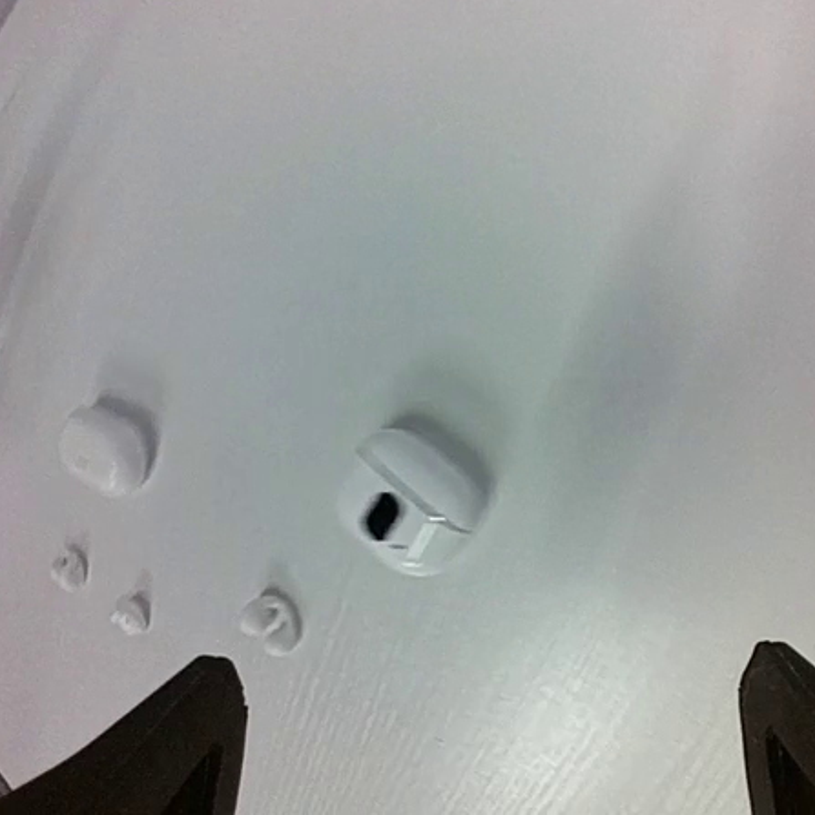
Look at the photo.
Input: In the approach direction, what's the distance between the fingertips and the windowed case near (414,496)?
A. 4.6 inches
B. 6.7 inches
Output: A
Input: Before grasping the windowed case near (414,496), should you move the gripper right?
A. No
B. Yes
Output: A
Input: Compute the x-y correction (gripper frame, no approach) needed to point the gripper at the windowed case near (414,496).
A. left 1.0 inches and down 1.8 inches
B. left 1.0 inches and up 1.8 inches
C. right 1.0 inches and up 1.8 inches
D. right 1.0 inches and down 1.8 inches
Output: A
